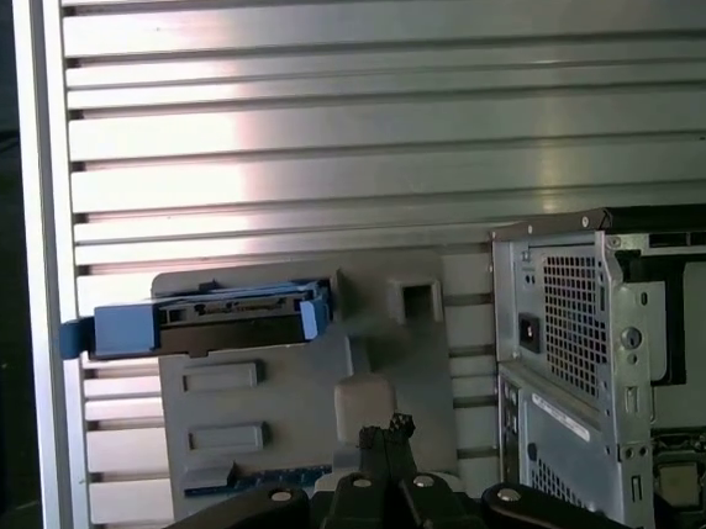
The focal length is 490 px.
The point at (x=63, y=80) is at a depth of 36.9 centimetres.
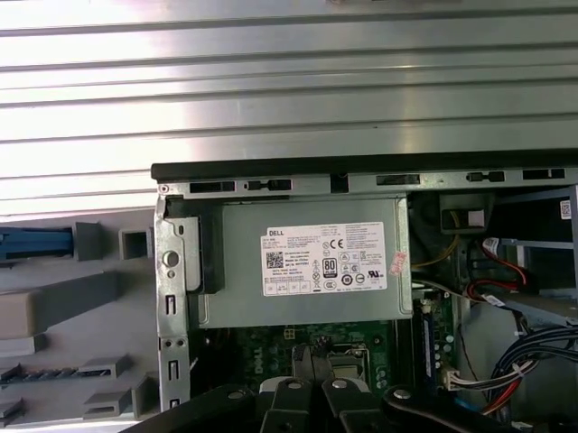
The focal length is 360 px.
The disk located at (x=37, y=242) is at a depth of 28.9 centimetres.
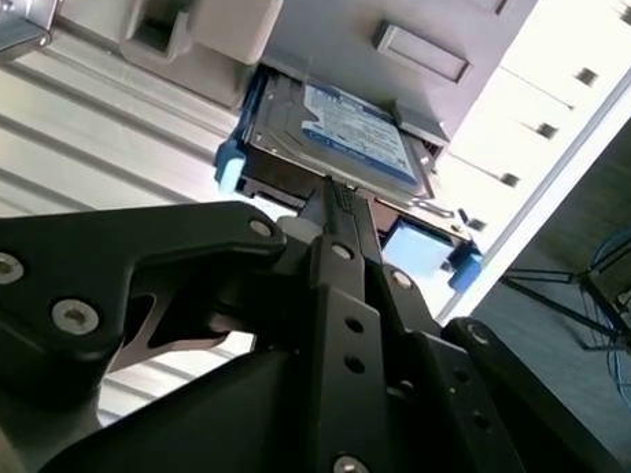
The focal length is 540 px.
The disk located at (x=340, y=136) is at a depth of 25.9 centimetres.
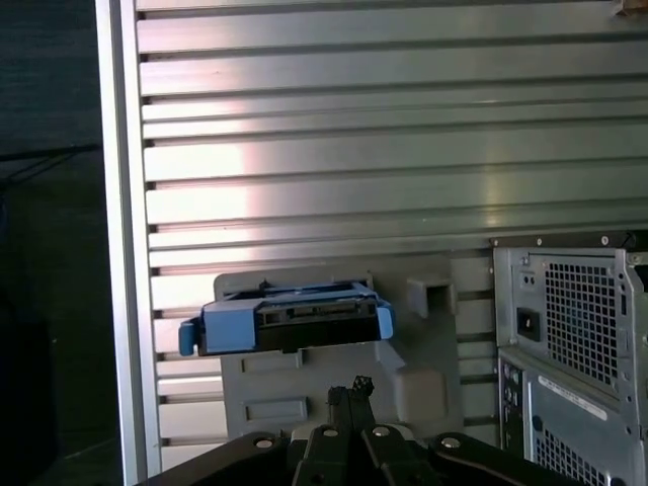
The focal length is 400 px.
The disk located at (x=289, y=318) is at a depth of 21.8 centimetres.
